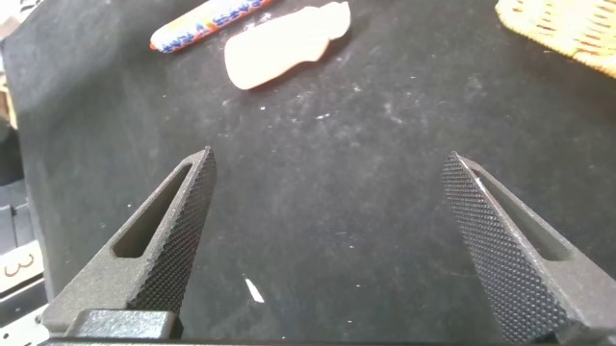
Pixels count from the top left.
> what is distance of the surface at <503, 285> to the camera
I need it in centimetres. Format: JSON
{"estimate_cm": 9.0}
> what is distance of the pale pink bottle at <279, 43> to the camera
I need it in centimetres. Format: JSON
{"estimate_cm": 27.7}
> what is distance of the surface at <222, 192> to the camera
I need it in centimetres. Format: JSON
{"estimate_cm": 27.5}
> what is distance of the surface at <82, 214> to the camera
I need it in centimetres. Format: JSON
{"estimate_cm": 33.5}
